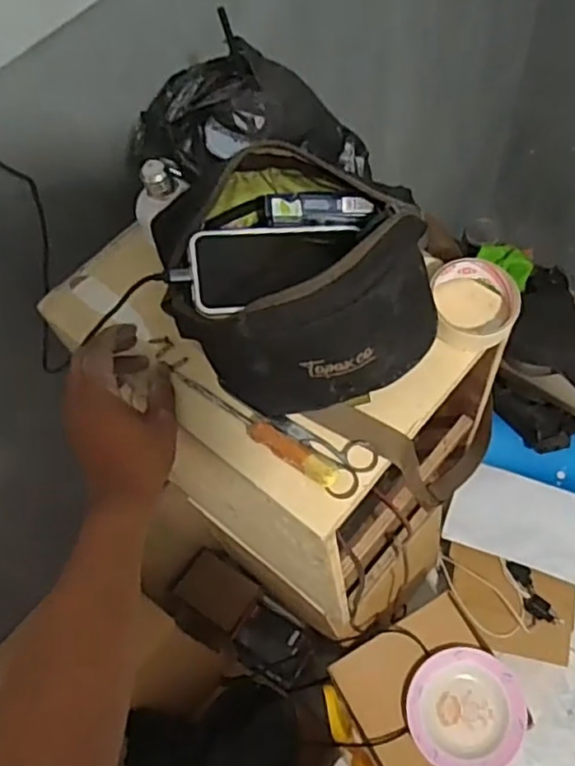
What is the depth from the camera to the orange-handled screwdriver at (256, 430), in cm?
55.1
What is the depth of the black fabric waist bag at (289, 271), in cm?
53.3
